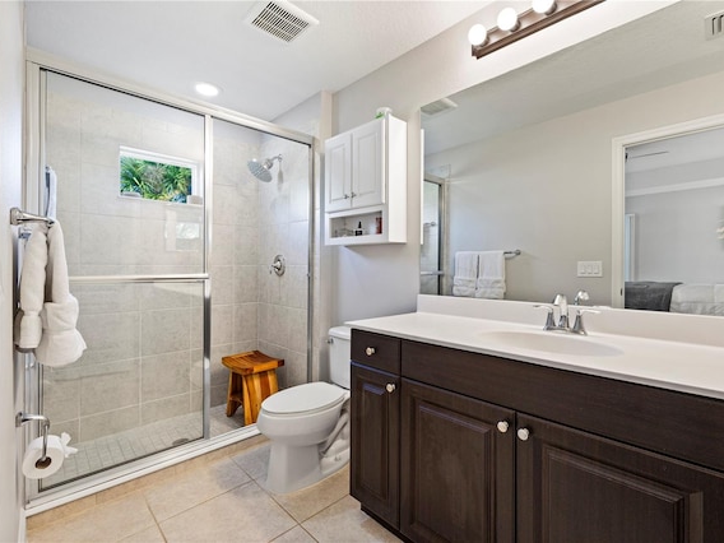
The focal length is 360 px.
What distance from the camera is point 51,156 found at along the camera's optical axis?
1.98 metres

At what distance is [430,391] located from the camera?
129 cm

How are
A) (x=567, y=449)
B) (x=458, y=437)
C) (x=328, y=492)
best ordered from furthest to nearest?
(x=328, y=492) > (x=458, y=437) > (x=567, y=449)

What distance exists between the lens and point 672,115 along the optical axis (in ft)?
4.01

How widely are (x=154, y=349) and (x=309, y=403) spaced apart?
1.20 metres

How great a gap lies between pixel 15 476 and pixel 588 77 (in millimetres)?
2436

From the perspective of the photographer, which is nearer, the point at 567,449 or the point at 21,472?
the point at 567,449

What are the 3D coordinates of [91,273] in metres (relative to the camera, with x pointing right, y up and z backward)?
(-1.48, -0.01, -2.07)

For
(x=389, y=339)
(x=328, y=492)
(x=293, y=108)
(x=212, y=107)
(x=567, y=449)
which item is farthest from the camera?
(x=293, y=108)

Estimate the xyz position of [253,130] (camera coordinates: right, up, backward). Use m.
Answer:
(-0.76, 0.99, -2.59)

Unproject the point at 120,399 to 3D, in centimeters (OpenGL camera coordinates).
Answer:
(-147, -78, -229)

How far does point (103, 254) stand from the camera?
2.16m

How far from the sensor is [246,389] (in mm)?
2576

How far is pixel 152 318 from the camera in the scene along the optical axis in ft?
7.65

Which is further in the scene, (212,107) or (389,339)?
(212,107)

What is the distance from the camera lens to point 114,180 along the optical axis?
7.35 feet

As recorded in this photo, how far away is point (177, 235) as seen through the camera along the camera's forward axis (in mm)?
2439

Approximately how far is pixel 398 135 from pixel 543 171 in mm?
853

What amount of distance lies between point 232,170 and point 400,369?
85.2 inches

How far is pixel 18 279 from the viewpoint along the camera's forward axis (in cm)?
114

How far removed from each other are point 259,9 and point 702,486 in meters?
2.39

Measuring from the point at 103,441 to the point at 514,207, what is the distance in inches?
102
